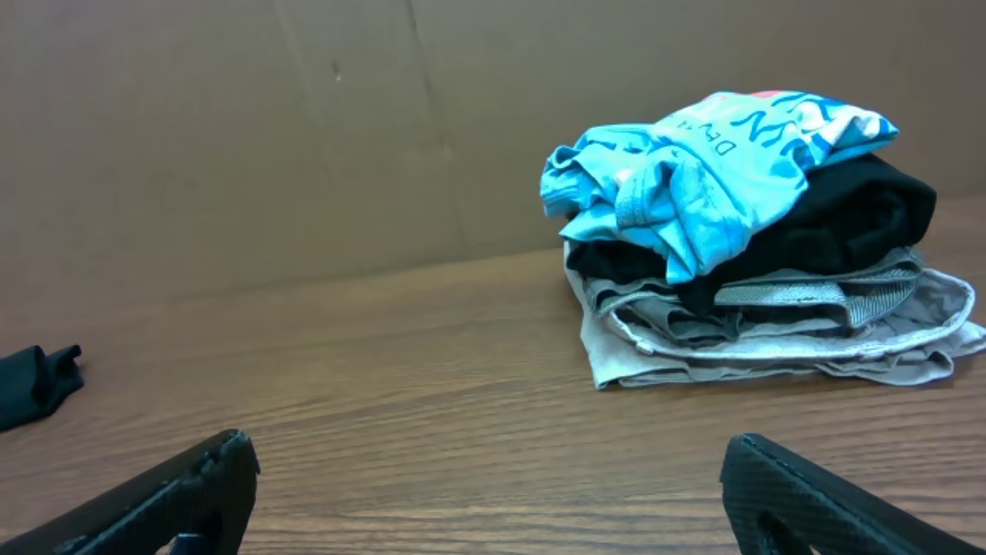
What lateral offset separates the beige garment @ (786, 322) from the gripper's fingertips? Reply in plain English.

Compared with the fingertips, the beige garment @ (786, 322) sits off to the side by 20.6 centimetres to the right.

What about the light blue tee @ (701, 162), within 10 centimetres of the jaw tips?

No.

Is the beige garment @ (786, 322) beyond where the jaws end up after a 10 centimetres advance along their pointing direction?

Yes.

